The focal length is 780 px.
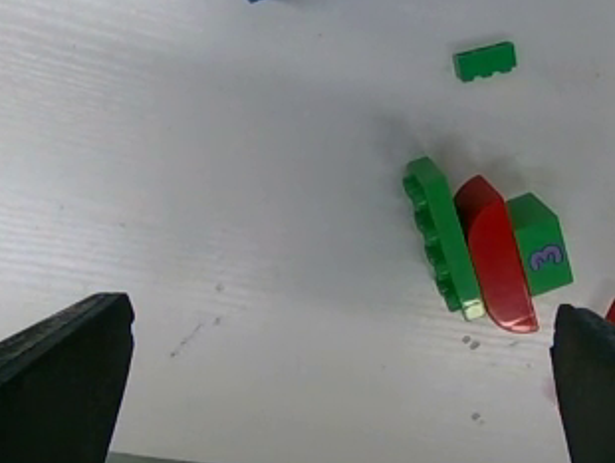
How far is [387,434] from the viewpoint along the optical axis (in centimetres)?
37.1

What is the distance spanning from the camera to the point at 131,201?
0.321m

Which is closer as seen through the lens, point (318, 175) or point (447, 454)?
point (318, 175)

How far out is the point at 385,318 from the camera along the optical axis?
0.349 meters

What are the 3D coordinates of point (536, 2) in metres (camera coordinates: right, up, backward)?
(0.092, 0.091, -0.305)

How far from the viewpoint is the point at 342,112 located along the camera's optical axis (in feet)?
1.033

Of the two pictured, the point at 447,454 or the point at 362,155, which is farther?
the point at 447,454

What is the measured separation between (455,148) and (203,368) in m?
0.147

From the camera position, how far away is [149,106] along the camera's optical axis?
1.013 ft

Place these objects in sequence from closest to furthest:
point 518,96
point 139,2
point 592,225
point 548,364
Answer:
point 139,2 < point 518,96 < point 592,225 < point 548,364

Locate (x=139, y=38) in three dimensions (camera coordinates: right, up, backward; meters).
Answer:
(-0.063, 0.073, -0.300)

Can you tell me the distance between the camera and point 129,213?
1.059ft

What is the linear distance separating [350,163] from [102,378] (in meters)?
0.198

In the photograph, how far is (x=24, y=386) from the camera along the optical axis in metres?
0.108

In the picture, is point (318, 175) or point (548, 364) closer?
point (318, 175)

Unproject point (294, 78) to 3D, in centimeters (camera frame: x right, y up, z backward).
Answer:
(-0.5, 6.0, -30.9)

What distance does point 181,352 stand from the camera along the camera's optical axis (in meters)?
0.347

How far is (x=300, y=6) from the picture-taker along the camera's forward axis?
0.983 feet

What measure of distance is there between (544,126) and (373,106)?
74 mm

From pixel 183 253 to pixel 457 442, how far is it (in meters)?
0.162

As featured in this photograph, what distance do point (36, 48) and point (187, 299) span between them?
0.116 metres

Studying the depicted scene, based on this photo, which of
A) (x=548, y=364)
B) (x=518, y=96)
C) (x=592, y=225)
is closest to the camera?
(x=518, y=96)

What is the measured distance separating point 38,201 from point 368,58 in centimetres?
14.3
